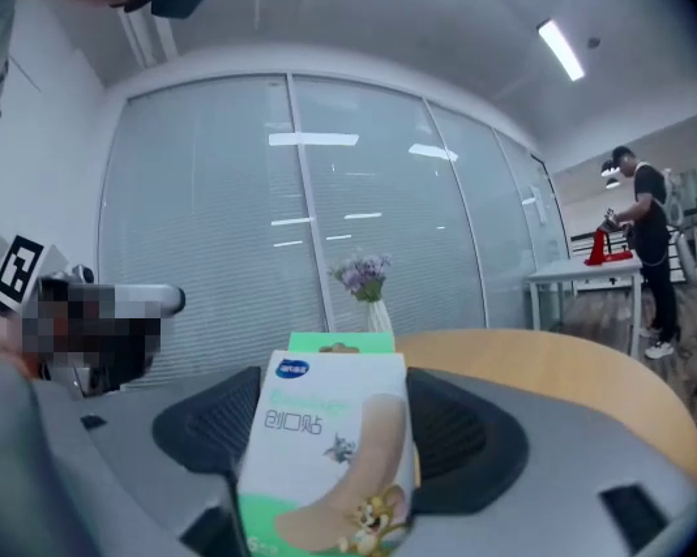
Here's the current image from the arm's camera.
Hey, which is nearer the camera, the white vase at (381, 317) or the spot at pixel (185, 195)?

the white vase at (381, 317)

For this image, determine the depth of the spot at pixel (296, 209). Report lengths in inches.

34.4 in

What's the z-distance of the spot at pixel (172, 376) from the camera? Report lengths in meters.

0.625 m

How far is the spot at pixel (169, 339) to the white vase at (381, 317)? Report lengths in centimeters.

88.5 cm

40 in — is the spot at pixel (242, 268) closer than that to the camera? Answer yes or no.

yes

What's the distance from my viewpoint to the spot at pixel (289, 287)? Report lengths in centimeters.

84.1 cm

